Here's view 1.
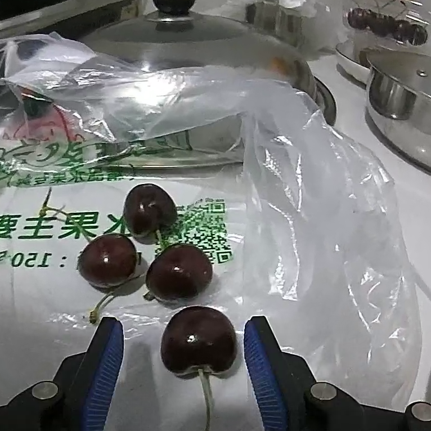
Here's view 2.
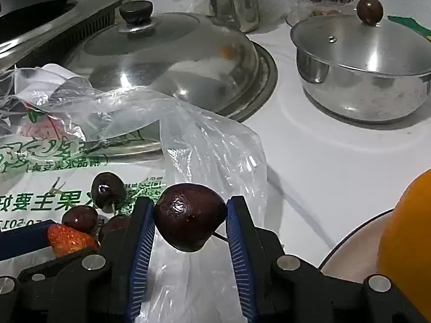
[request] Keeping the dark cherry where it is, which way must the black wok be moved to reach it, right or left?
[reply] right
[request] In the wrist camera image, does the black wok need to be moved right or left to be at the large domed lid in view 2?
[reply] right
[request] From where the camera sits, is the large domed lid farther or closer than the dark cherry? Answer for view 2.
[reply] farther
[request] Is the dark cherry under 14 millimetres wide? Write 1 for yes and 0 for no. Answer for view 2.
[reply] 0
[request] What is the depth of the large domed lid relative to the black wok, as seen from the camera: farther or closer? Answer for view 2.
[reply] closer
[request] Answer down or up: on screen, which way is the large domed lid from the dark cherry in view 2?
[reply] up
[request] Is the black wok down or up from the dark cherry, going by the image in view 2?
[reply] up
